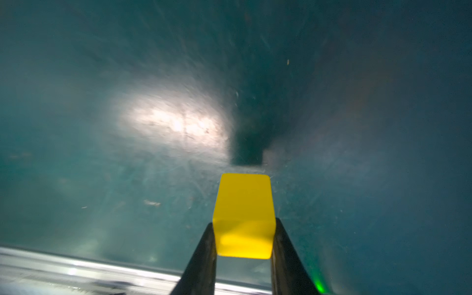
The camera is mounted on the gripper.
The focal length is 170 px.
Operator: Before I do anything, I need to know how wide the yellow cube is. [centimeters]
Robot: It measures about 2.9 cm.
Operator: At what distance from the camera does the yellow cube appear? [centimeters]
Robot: Roughly 7.9 cm.
